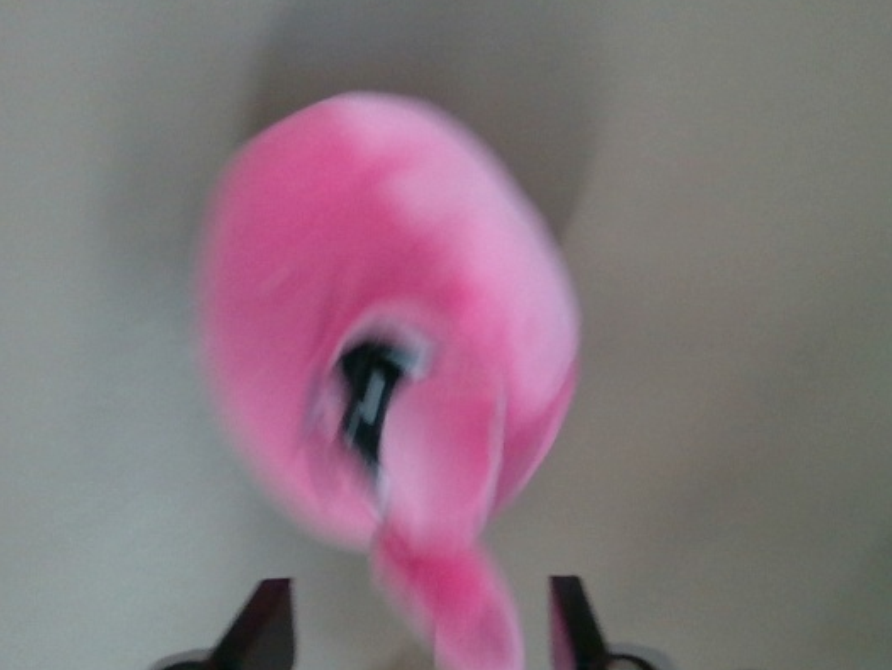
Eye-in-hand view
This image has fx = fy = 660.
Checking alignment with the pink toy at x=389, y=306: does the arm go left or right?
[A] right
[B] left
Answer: B
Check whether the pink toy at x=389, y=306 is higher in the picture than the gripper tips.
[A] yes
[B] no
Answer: A
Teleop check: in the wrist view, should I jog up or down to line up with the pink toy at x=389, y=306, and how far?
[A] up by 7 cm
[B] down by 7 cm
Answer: A
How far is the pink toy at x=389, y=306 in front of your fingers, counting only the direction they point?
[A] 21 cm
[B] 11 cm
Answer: B
